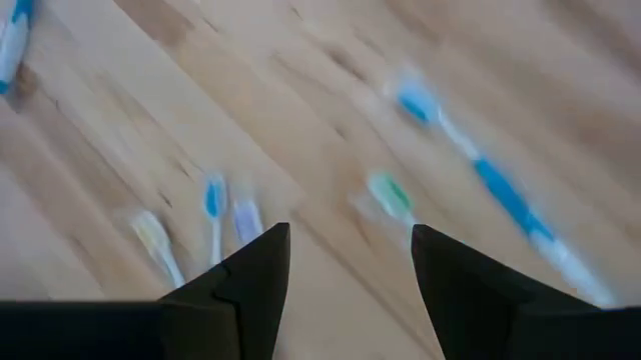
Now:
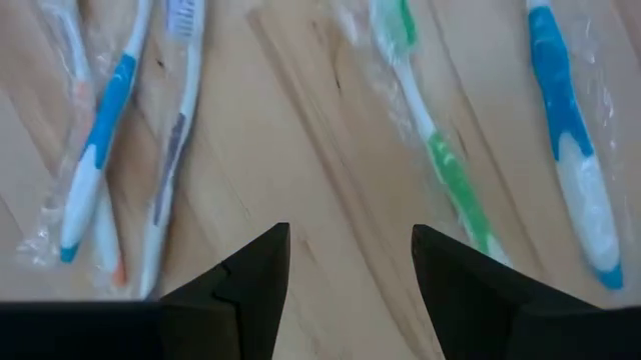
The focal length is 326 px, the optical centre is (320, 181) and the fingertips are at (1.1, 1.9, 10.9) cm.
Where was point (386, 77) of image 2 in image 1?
[399, 229]
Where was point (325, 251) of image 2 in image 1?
out of view
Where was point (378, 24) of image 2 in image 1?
[383, 200]
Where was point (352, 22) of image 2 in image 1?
[364, 203]
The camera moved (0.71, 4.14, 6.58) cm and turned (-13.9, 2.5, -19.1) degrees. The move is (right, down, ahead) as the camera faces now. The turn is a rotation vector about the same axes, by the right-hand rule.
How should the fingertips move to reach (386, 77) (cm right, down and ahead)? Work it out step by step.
Match in image 1: (399, 229)
Lens distortion: small
Without the rotation = (399, 229) rotated by (13.9, -2.5, 19.1) degrees = (377, 171)
Parallax in y = 171 - 77 = 94 px
Pixels from centre = 171 - 181 = -10 px
Depth = (focal length · move down - pixels from centre · move ahead) / parallax = (326 · 4.14 - (-10) · 6.58) / 94 = (1349.64 - (-65.8)) / 94 = 1415.44 / 94 = 15.1 cm
Right of the camera = (x - centre x) · depth / focal length = (386 - 320) · 15.1 / 326 = 3.1 cm
Down from the camera = (y - centre y) · depth / focal length = (77 - 181) · 15.1 / 326 = -4.8 cm
From the fingertips = (right, down, depth) - fingertips = (3.1, -4.8, 15.1) - (1.1, 1.9, 10.9) = (2.0, -6.7, 4.2) cm
If I closed now, would that point be between the fingertips? no
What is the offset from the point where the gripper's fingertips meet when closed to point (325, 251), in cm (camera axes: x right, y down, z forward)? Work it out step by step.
Match in image 1: out of view, so can't triangulate
Depth by eye ≈ 16.5 cm
Right of the camera = (x - centre x) · depth / focal length = (325 - 320) · 16.5 / 326 = 0.3 cm
Down from the camera = (y - centre y) · depth / focal length = (251 - 181) · 16.5 / 326 = 3.5 cm
From the fingertips = (right, down, depth) - fingertips = (0.3, 3.5, 16.5) - (1.1, 1.9, 10.9) = (-0.8, 1.6, 5.6) cm
If I closed now, would that point be between the fingertips? no
